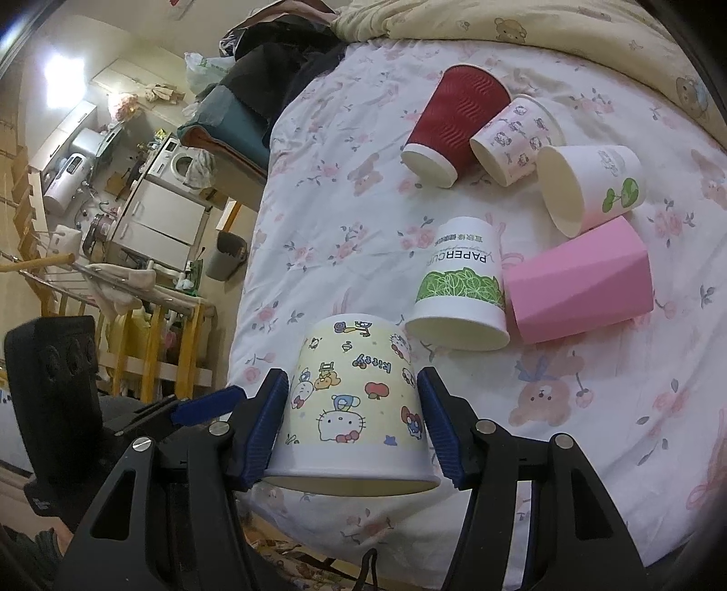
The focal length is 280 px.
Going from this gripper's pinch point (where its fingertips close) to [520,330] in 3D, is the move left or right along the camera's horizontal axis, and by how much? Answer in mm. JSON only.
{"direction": "right", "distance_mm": 101}

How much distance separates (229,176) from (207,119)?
393 mm

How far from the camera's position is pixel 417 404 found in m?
0.100

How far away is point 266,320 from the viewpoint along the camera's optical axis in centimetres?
34.6

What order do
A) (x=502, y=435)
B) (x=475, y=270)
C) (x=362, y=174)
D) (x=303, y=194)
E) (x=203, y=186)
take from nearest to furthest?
1. (x=502, y=435)
2. (x=475, y=270)
3. (x=362, y=174)
4. (x=303, y=194)
5. (x=203, y=186)

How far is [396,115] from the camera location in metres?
0.342

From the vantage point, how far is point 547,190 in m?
0.172

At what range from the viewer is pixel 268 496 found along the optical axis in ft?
0.794

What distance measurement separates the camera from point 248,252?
1.584m

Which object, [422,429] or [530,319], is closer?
[422,429]

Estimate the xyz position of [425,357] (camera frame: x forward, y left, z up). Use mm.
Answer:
(222, -60, -44)

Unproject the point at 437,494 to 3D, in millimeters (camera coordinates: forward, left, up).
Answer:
(161, -61, -138)

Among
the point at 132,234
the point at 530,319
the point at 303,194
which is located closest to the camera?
the point at 530,319

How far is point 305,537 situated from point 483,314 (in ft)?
0.855

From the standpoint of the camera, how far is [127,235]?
5.726 ft

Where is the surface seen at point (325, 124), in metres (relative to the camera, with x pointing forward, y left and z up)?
(0.435, 0.049, 0.325)

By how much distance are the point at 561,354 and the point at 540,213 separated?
11.9 centimetres

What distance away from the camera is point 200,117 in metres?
0.417

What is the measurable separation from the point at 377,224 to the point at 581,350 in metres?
0.234

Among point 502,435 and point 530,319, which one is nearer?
point 502,435

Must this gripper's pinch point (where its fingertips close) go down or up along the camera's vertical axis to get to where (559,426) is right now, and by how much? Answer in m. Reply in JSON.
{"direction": "down", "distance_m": 0.044}

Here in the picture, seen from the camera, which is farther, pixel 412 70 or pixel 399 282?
pixel 412 70

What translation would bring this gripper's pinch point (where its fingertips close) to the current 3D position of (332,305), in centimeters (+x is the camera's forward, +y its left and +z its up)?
(16.4, 2.2, 3.4)

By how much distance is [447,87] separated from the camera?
0.700ft

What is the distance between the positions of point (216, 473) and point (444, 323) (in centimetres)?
14.7

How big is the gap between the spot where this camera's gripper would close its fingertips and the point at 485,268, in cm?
10.7

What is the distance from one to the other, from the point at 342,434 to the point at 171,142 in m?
3.250
